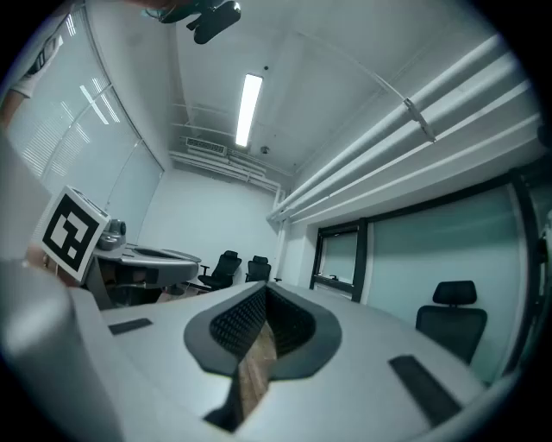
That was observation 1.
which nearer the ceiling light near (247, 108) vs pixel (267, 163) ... The ceiling light near (247, 108).
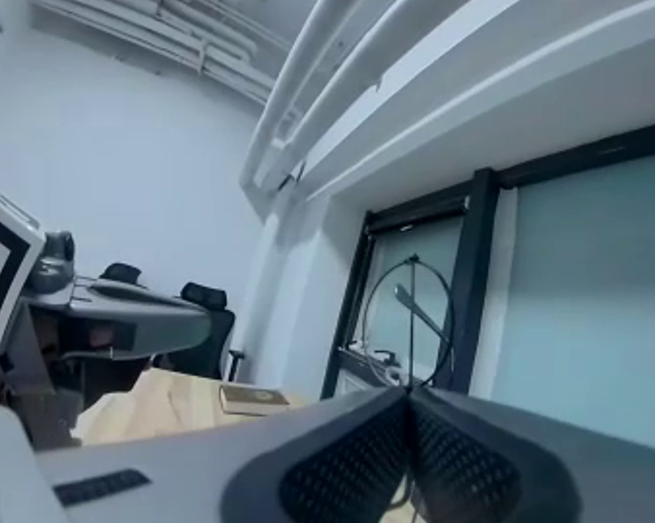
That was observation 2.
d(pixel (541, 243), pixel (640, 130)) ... 0.46 m.
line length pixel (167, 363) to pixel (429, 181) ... 2.07 m.
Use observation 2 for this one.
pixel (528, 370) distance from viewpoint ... 0.70 m.
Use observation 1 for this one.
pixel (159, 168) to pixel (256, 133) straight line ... 2.19 m.
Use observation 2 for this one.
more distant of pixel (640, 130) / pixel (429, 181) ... Pixel (429, 181).
